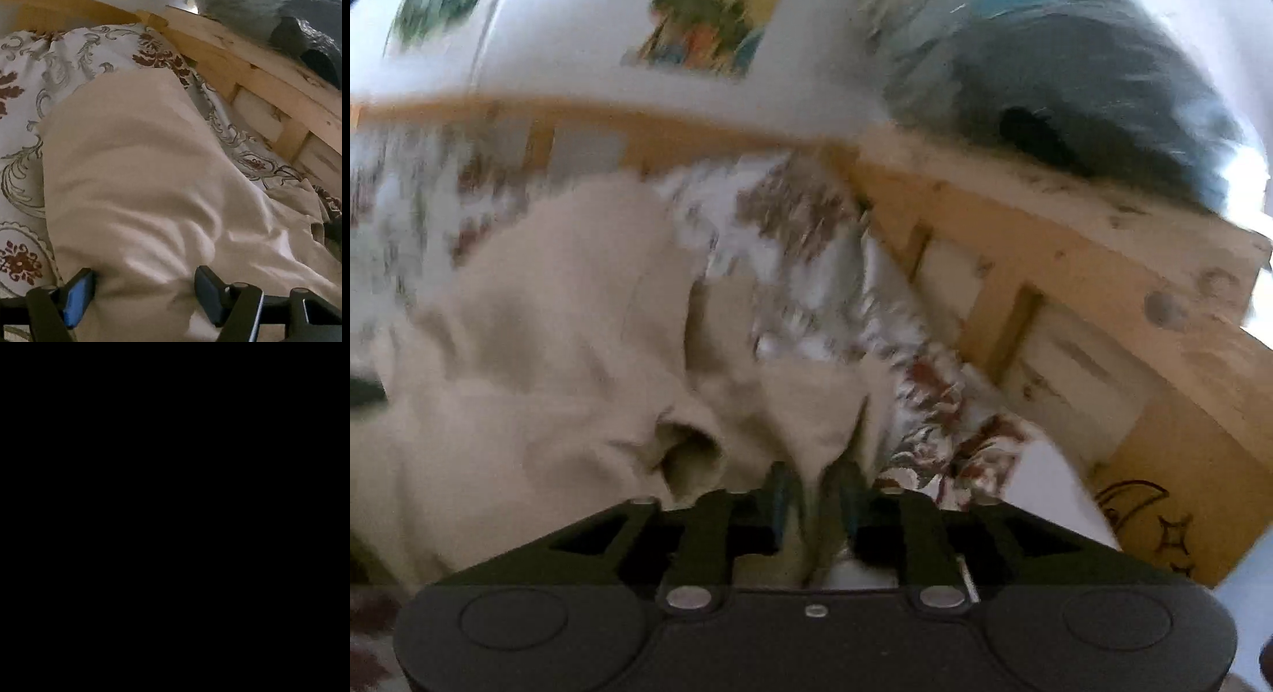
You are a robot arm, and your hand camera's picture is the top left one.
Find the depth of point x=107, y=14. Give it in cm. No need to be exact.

I'd say 62 centimetres.

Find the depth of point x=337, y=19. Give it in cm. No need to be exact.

I'd say 40 centimetres.

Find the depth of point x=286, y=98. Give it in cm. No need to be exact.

I'd say 51 centimetres.

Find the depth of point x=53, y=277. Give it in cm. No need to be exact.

I'd say 18 centimetres.

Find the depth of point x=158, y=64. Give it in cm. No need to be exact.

I'd say 54 centimetres.

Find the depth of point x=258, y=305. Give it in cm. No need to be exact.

I'd say 8 centimetres.

